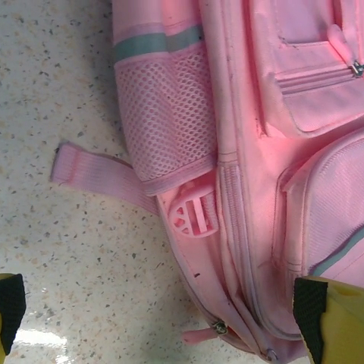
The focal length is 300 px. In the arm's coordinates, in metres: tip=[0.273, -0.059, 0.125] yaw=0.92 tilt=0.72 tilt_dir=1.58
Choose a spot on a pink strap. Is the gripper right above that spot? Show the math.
Pink strap: pixel (92, 171)
Where the gripper would land: (55, 226)
Offset right in the image ≈ 0.024 m
Offset up in the image ≈ 0.036 m
Image right, in the arm's axes = (cos(yaw), sin(yaw)) = (cos(0.92), sin(0.92)) = (0.606, 0.796)
Image up, in the arm's axes = (-sin(yaw), cos(yaw)) = (-0.796, 0.606)
Move = offset right * image right + offset up * image up = 0.024 * (0.606, 0.796) + 0.036 * (-0.796, 0.606) = (-0.014, 0.041) m
Goal = tip + move = (0.273, -0.059) + (-0.014, 0.041) = (0.259, -0.018) m
Length of the move = sqrt((-0.014)^2 + 0.041^2) = 0.043 m
Lined up (within 0.02 m)? 0.043 >= 0.02, so no
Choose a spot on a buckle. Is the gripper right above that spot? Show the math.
Buckle: pixel (192, 212)
Where the gripper would land: (55, 226)
Offset right in the image ≈ 0.072 m
Offset up in the image ≈ 0.011 m
Image right, in the arm's axes = (cos(yaw), sin(yaw)) = (cos(0.92), sin(0.92)) = (0.606, 0.796)
Image up, in the arm's axes = (-sin(yaw), cos(yaw)) = (-0.796, 0.606)
Move = offset right * image right + offset up * image up = 0.072 * (0.606, 0.796) + 0.011 * (-0.796, 0.606) = (0.035, 0.064) m
Goal = tip + move = (0.273, -0.059) + (0.035, 0.064) = (0.308, 0.005) m
Length of the move = sqrt(0.035^2 + 0.064^2) = 0.073 m
Lined up (within 0.02 m)? 0.073 >= 0.02, so no
